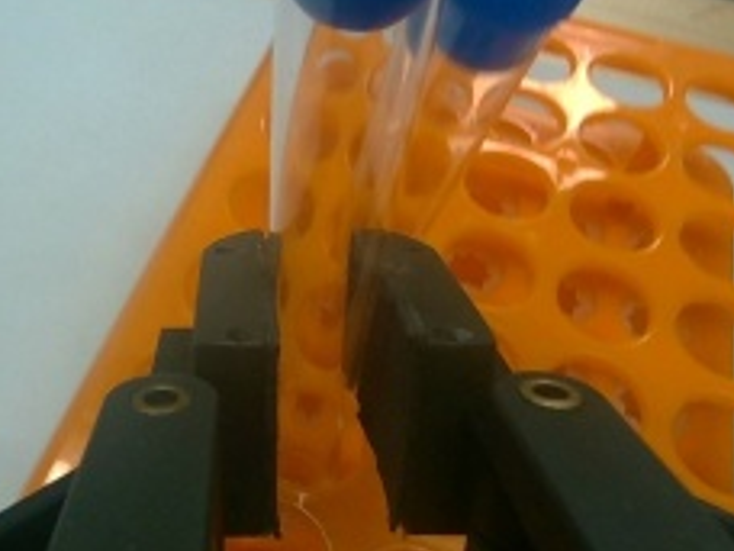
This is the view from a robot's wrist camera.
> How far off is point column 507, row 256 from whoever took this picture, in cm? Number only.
14.6
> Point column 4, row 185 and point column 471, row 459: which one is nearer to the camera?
point column 471, row 459
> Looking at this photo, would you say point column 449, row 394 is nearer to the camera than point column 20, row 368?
Yes
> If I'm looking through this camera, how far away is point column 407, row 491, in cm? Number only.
8.1
